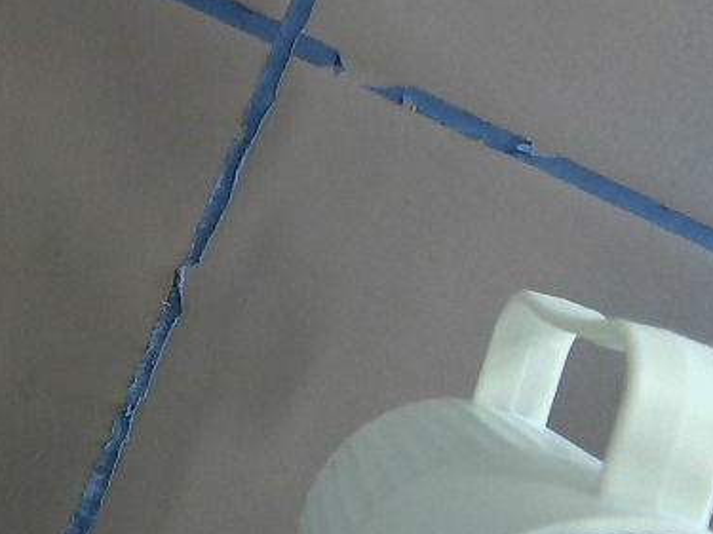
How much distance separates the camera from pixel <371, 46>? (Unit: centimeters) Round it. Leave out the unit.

38

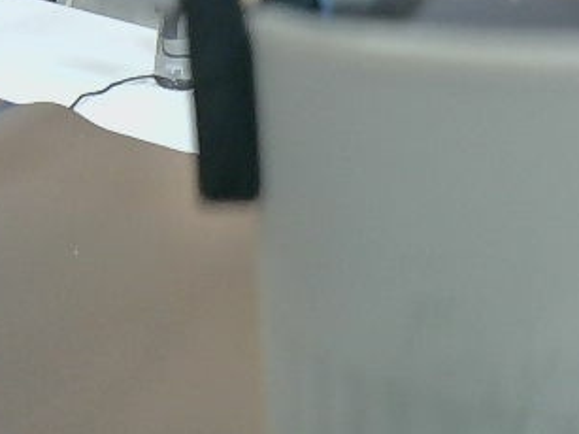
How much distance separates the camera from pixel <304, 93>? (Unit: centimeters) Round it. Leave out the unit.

11

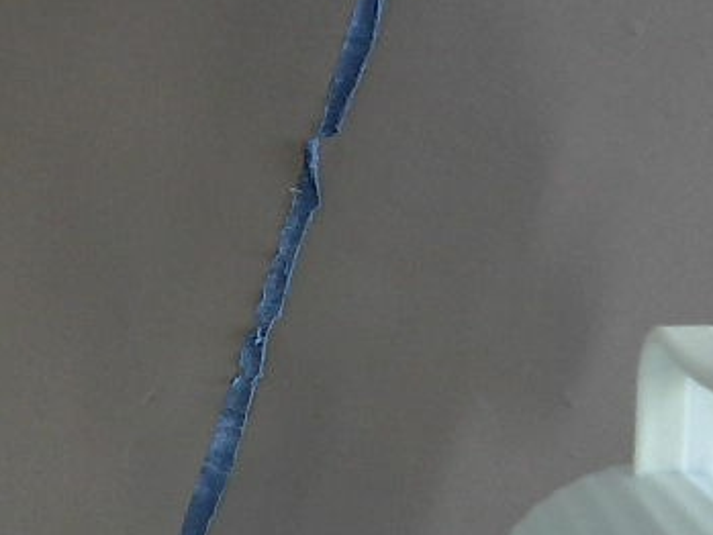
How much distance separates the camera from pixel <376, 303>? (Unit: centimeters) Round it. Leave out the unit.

31

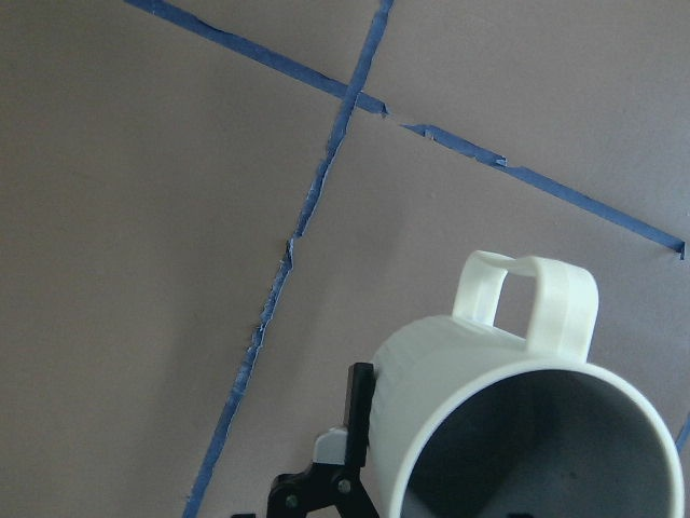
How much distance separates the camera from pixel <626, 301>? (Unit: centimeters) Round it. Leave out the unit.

41

